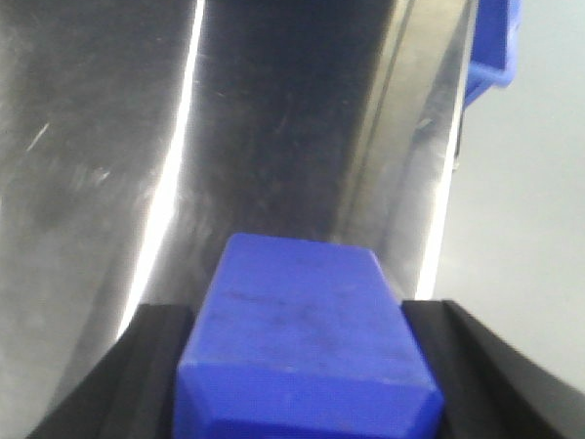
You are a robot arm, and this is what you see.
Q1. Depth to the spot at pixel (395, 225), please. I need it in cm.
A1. roughly 26.0 cm

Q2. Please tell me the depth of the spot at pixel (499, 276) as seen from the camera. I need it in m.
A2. roughly 1.105 m

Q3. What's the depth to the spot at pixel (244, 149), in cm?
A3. roughly 29.1 cm

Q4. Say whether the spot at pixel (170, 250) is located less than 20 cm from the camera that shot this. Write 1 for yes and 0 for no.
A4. 0

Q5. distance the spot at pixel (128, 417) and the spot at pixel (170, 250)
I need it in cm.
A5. roughly 18.2 cm

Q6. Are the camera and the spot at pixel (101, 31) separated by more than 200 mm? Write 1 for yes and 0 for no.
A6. 1

